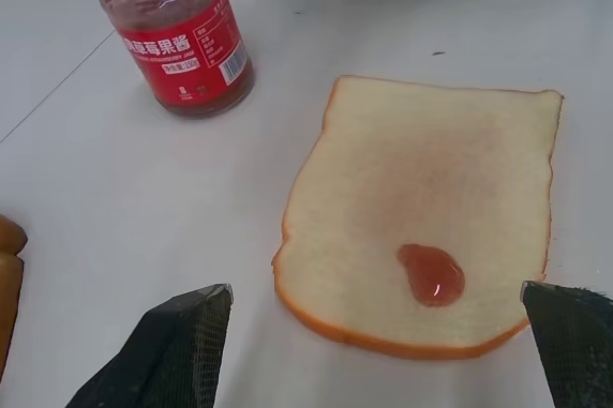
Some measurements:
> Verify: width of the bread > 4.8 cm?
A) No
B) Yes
B)
